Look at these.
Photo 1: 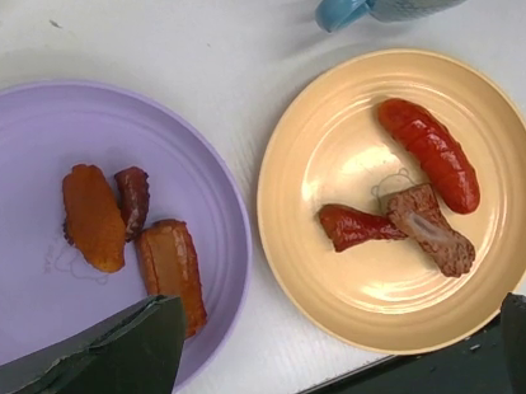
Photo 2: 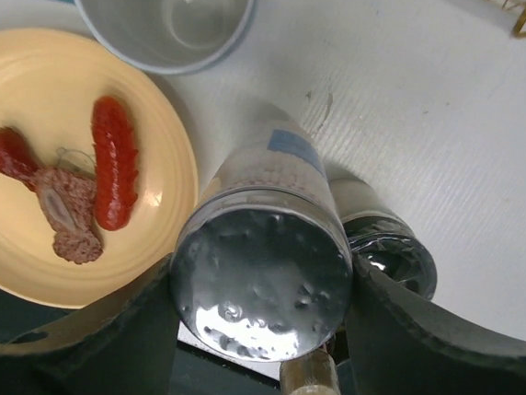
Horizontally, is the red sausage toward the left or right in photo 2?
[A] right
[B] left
B
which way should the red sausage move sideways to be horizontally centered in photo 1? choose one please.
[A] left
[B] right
A
